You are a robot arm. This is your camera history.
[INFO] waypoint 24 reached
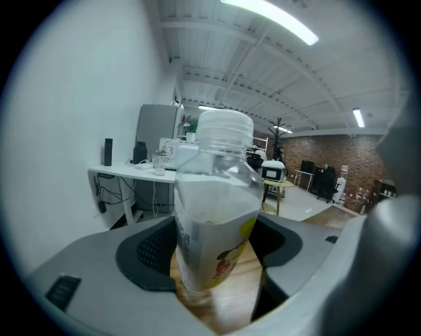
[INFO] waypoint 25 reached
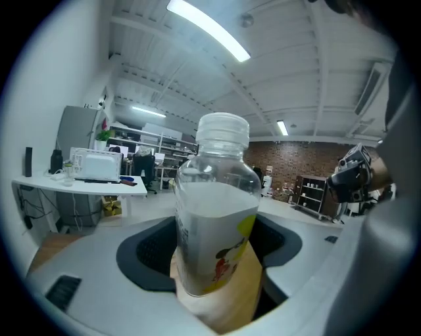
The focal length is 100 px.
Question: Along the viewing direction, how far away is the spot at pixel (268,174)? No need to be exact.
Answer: roughly 13 ft

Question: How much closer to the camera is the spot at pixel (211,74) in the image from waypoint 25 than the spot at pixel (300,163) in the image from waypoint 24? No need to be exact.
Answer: 7 ft

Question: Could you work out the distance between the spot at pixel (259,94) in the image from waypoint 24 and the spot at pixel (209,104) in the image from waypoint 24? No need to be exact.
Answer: roughly 7 ft

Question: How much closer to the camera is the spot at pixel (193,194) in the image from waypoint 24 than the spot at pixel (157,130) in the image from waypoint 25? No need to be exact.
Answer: 14 ft

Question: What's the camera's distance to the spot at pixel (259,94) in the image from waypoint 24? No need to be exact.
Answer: roughly 8 ft

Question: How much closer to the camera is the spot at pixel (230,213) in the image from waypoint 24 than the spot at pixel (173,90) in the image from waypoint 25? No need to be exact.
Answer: 7 ft

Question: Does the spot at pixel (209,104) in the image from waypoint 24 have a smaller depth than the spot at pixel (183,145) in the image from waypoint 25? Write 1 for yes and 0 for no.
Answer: 1

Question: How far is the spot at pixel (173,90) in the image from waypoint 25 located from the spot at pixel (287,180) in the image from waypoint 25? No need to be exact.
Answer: roughly 16 ft

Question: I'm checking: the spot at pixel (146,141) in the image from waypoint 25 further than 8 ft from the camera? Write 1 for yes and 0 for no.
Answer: 1

